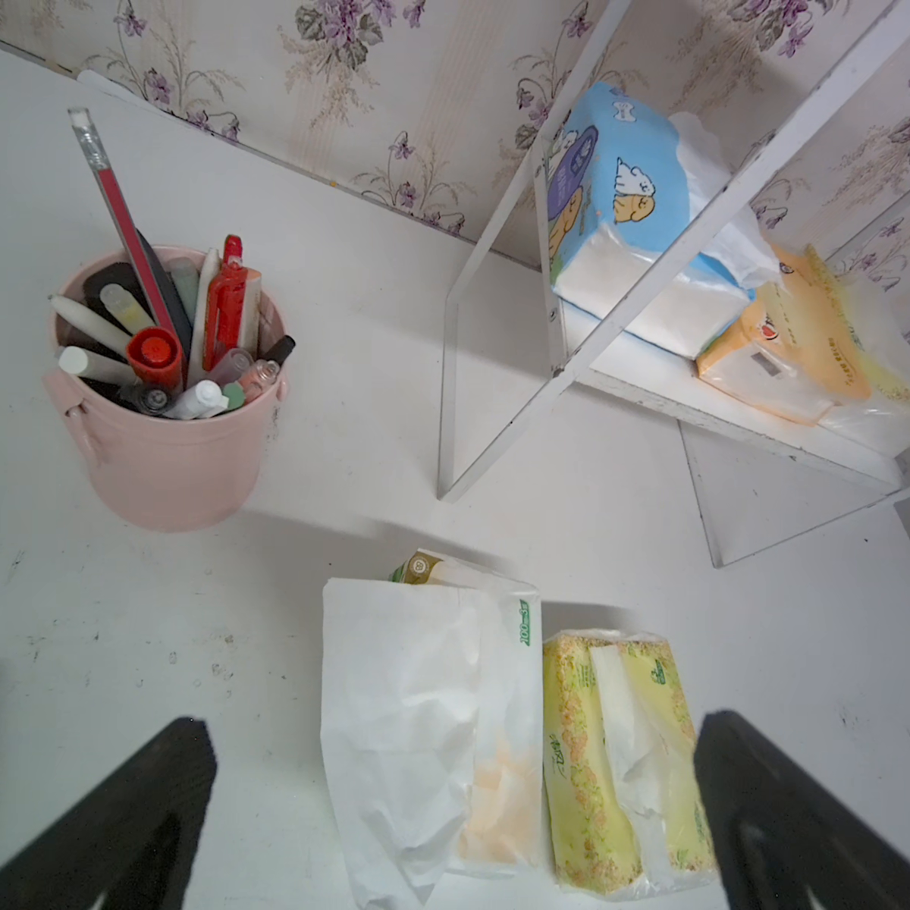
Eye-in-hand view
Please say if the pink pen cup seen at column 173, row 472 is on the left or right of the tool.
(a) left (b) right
(a) left
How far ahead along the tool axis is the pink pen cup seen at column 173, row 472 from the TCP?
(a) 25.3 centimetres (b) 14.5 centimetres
(b) 14.5 centimetres
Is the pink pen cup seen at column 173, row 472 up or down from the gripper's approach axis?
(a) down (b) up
(a) down
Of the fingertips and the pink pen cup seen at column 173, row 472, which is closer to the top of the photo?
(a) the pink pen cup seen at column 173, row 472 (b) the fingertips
(a) the pink pen cup seen at column 173, row 472
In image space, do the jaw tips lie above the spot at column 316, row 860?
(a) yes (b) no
(a) yes
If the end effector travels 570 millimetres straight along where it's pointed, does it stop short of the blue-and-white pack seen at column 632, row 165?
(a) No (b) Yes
(a) No
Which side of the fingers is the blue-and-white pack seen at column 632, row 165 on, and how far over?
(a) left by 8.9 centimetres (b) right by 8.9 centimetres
(b) right by 8.9 centimetres
